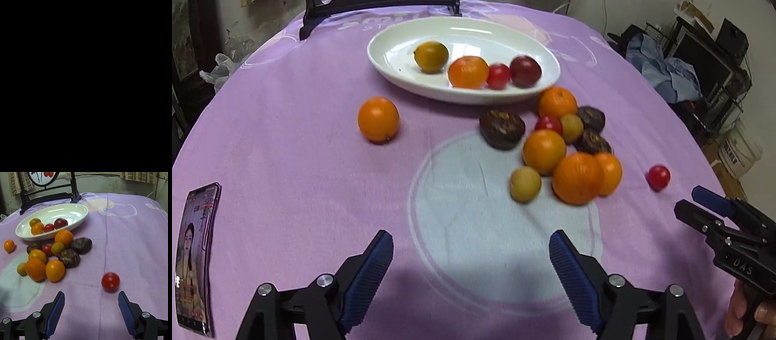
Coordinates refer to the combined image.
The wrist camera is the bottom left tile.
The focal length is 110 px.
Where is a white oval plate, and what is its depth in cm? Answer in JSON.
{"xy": [64, 212], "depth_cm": 38.8}
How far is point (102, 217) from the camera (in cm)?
34.2
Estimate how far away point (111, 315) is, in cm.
14.4
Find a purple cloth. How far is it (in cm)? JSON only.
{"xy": [144, 251], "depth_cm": 22.3}
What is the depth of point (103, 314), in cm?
14.6
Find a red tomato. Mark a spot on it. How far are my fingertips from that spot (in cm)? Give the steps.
Where the fingertips would meet: at (92, 295), depth ≈ 12.9 cm
Red tomato: at (110, 282), depth ≈ 15.8 cm
Ahead = object depth - fingertip depth = 15.8 - 12.9 = 2.9 cm
Right of the fingertips ≈ 2.6 cm
Down from the fingertips ≈ -1.2 cm
Straight-line distance = √(ahead² + right² + down²) = √(2.9² + 2.6² + (-1.2)²) = 4.1 cm
